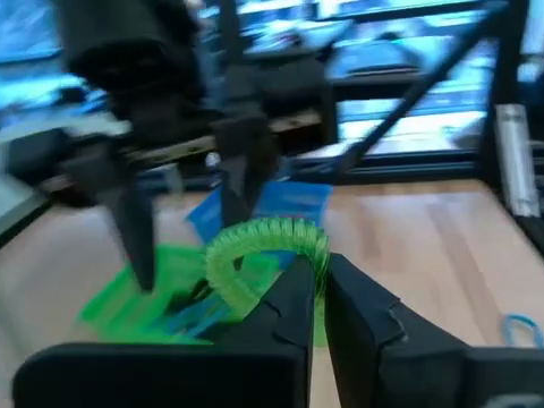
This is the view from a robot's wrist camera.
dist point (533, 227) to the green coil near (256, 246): 0.445 m
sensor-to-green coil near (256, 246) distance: 0.114 m
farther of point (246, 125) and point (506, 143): point (506, 143)
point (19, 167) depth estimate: 0.207 m
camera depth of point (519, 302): 0.339 m
